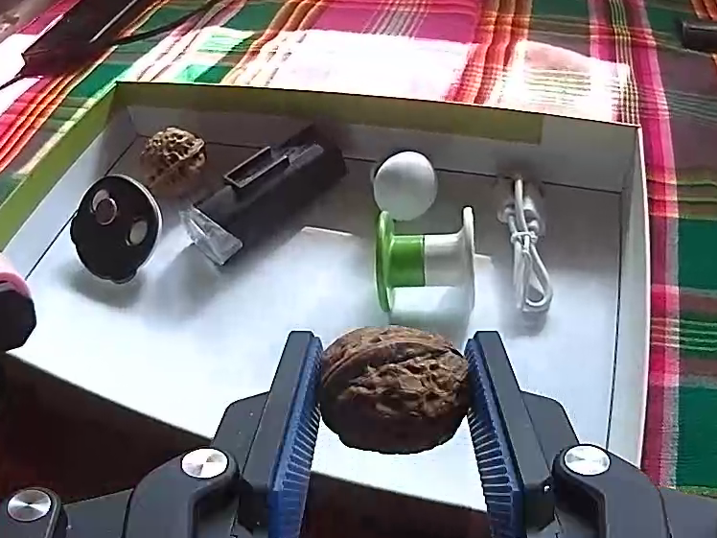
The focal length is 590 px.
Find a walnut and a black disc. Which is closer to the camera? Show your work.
Walnut: pixel (393, 391), depth ≈ 10.3 cm
Black disc: pixel (116, 222), depth ≈ 22.0 cm
Depths: 10.3 < 22.0
Closer to the camera: walnut
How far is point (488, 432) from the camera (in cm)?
9.2
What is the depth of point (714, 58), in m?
0.30
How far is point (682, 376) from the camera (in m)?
0.17
